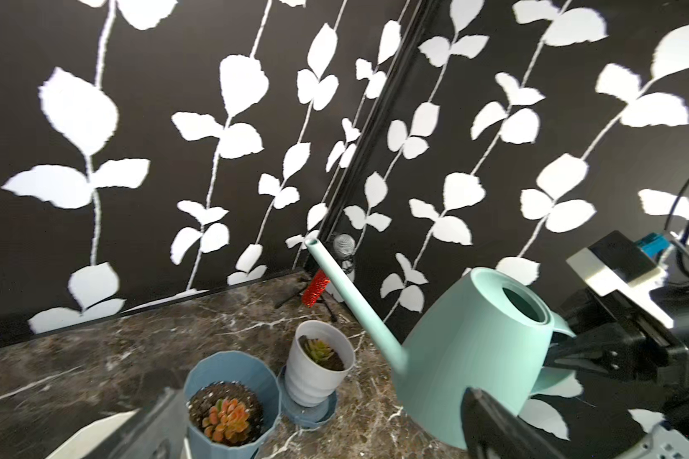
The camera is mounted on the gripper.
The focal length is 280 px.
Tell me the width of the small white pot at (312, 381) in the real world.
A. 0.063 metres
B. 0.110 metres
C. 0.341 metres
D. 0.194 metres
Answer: B
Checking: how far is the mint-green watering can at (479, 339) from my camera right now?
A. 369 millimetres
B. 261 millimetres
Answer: B
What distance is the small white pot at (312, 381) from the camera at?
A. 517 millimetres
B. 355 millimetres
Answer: A
